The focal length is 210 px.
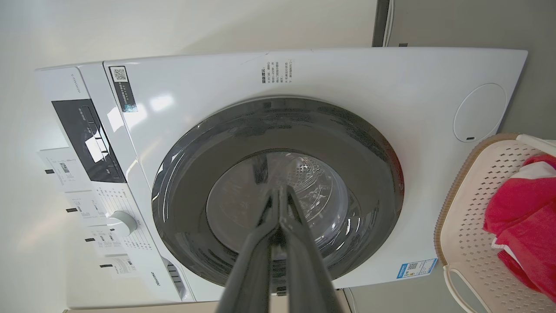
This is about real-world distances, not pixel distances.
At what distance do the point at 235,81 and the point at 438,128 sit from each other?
331 mm

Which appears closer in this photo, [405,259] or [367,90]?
[367,90]

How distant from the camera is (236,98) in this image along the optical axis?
32.0 centimetres

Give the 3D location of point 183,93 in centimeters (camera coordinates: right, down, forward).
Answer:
(-14.0, -9.4, 31.5)

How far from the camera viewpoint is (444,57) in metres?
0.292

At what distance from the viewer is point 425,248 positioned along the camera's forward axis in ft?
1.614

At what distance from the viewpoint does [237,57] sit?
0.294 metres

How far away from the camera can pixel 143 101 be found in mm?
318

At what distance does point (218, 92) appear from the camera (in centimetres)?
31.6

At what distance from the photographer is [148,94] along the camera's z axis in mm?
312

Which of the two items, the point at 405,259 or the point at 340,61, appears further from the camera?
the point at 405,259

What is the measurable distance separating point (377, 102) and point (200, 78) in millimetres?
263

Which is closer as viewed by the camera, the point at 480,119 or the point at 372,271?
the point at 480,119

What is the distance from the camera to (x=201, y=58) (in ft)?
0.967

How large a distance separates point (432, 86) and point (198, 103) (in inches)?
13.82

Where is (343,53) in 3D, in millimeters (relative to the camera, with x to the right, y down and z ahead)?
(91, -142, 291)

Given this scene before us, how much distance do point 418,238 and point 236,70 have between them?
1.680 feet

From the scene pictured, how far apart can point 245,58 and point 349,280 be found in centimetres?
56.2

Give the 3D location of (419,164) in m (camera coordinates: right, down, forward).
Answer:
(0.250, 0.013, 0.373)

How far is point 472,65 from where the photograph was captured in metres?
0.297

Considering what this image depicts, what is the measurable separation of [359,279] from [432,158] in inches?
14.13
